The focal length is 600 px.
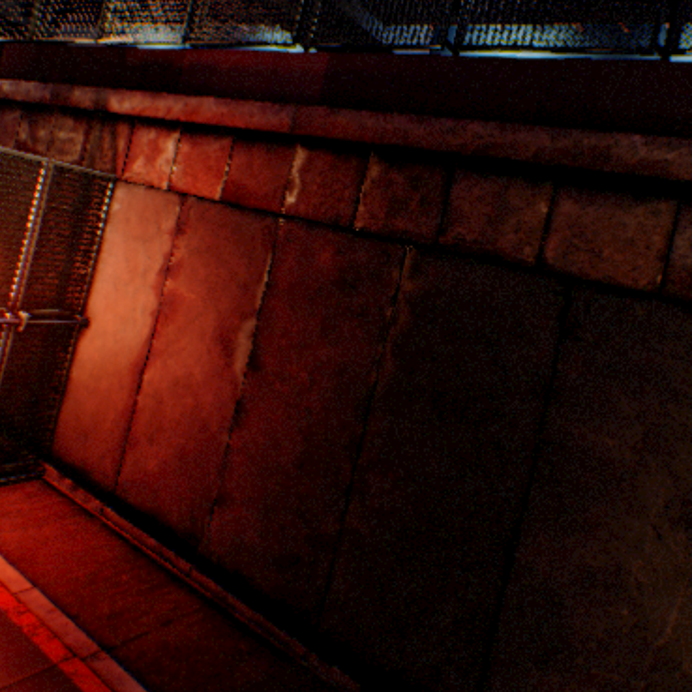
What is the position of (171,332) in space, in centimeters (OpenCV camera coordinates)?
(-251, -28, 933)

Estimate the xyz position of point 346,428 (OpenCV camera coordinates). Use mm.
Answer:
(43, 910, 7363)

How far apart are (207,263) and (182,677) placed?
4.90 metres

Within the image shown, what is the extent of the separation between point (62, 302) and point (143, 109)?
10.9ft

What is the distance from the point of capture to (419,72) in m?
6.91

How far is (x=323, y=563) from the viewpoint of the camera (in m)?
7.59

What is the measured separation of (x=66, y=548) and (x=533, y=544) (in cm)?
616

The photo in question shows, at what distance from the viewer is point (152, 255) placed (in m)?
9.62

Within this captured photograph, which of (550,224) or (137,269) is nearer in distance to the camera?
(550,224)

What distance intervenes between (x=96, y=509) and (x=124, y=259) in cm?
375

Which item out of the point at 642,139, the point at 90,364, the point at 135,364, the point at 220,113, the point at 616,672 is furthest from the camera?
the point at 90,364

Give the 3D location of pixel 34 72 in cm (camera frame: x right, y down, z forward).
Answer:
(-621, -558, 1224)

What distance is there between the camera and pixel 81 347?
10.6 meters

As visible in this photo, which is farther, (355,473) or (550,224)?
(355,473)

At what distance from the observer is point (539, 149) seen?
565cm

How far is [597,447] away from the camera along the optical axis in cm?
563

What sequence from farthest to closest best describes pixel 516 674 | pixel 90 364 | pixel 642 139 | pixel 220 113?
pixel 90 364, pixel 220 113, pixel 516 674, pixel 642 139

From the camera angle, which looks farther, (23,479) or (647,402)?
(23,479)

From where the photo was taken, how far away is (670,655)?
17.4 feet

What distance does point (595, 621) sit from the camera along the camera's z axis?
5.69 metres

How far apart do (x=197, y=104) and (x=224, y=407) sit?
4398mm

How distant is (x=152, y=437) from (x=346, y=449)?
348 centimetres

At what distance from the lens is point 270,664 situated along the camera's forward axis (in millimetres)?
7438
